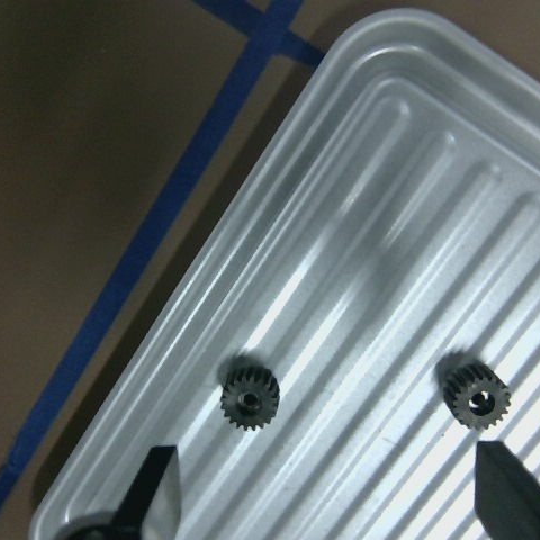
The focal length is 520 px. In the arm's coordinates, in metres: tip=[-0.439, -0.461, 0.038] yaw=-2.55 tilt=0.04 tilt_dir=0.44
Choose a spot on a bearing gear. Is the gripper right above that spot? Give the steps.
Bearing gear: at (250, 398)
Where the gripper would land: (321, 407)
Gap right in the picture ≈ -0.026 m
Gap up in the picture ≈ 0.006 m
Picture right, in the arm's axes = (cos(yaw), sin(yaw)) = (cos(-2.55), sin(-2.55)) = (-0.830, -0.558)
Picture up, in the arm's axes = (-sin(yaw), cos(yaw)) = (0.558, -0.830)
Move = gap right × picture right + gap up × picture up = -0.026 × (-0.830, -0.558) + 0.006 × (0.558, -0.830) = (0.025, 0.010) m
Target = tip + move = (-0.439, -0.461) + (0.025, 0.010) = (-0.414, -0.451) m
Distance to move = √(0.025² + 0.010²) = 0.027 m
Lined up (within 0.02 m)? 0.027 ≥ 0.02, so no
